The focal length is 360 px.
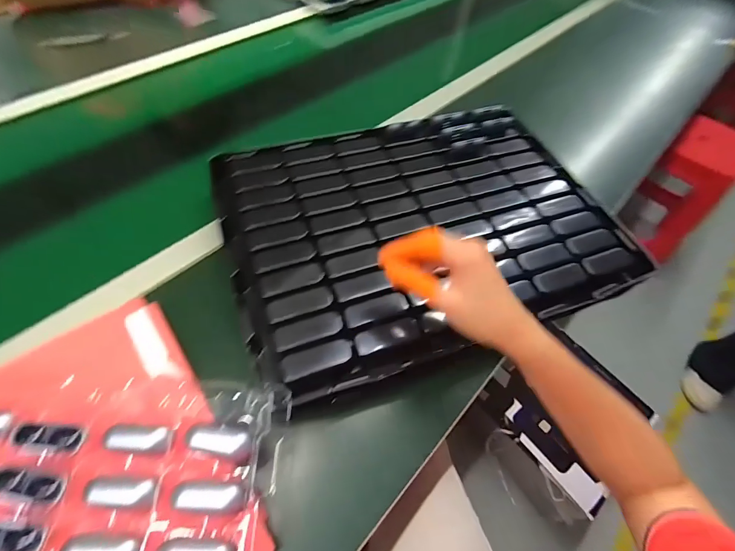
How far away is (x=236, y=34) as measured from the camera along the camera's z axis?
80.6cm

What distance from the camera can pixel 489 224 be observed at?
44.0cm

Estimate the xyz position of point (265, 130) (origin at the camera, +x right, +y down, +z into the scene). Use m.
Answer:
(-0.185, -0.261, 0.644)

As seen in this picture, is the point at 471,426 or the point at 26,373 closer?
the point at 26,373

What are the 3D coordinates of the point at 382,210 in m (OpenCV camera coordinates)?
(0.019, -0.081, 0.443)

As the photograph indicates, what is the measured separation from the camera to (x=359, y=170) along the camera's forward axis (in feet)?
1.587

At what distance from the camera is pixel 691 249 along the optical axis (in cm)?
116.6

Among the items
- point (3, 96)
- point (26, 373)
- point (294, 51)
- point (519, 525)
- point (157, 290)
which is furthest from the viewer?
point (519, 525)

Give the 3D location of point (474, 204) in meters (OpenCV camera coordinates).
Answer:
(0.138, -0.091, 0.459)

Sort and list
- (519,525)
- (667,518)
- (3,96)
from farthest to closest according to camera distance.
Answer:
(519,525)
(3,96)
(667,518)

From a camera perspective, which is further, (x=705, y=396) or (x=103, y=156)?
(x=705, y=396)

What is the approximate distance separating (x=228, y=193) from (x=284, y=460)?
0.305m

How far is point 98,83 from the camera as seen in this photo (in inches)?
26.23

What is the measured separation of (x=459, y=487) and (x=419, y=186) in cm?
44.3

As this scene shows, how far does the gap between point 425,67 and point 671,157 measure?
109.9 cm

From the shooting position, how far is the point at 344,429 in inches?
15.43

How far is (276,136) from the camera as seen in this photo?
651mm

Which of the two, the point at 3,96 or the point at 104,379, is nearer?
the point at 104,379

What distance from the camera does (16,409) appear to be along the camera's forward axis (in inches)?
12.12

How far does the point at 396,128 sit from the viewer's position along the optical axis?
51.1 cm

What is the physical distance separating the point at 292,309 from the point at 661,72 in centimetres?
272.9

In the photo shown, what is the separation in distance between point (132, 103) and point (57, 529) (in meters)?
0.735

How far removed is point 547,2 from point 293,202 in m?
1.195
